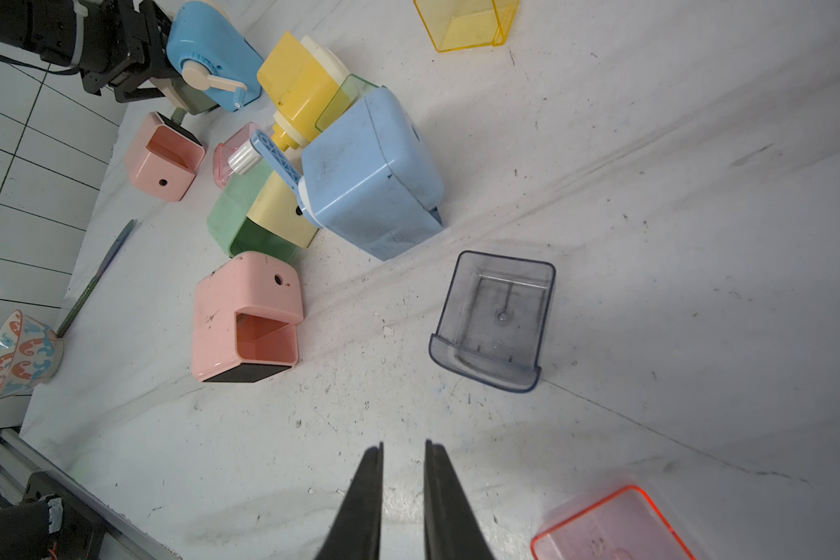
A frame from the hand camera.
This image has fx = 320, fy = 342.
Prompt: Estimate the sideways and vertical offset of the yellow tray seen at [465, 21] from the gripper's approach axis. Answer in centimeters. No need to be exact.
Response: Right by 5 cm, up by 15 cm.

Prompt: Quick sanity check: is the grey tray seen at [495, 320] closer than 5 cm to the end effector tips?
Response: Nope.

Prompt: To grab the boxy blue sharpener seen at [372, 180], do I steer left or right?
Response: Left.

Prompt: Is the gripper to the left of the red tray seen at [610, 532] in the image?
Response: Yep.

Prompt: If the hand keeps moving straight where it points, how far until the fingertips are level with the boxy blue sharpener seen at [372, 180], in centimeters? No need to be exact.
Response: 10 cm.

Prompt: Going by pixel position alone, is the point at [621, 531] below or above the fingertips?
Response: Below.

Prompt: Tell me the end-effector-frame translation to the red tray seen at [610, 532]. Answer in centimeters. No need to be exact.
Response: Right by 9 cm, down by 7 cm, forward by 2 cm.

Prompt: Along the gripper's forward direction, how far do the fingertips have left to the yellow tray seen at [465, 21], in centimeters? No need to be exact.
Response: 24 cm.

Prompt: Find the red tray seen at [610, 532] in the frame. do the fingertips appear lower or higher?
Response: Higher.

